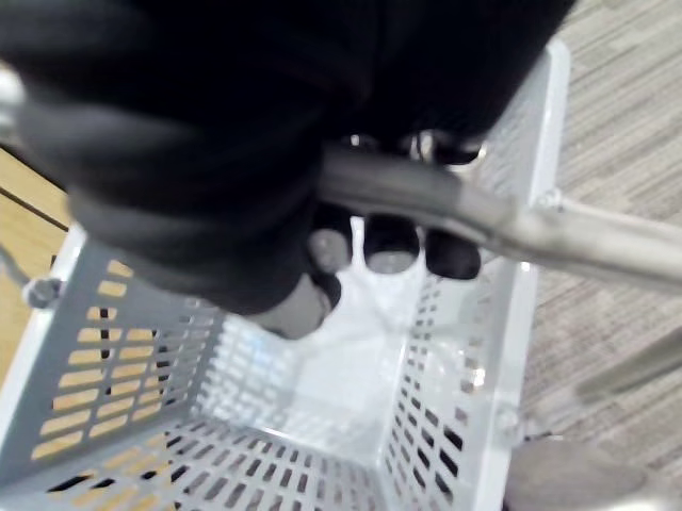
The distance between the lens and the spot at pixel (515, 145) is 195 mm.
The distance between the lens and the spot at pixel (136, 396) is 253 mm.
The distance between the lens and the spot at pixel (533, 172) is 163 mm.
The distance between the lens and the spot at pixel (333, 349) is 357 mm.
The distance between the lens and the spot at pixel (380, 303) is 364 mm.
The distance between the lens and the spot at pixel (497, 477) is 140 mm.
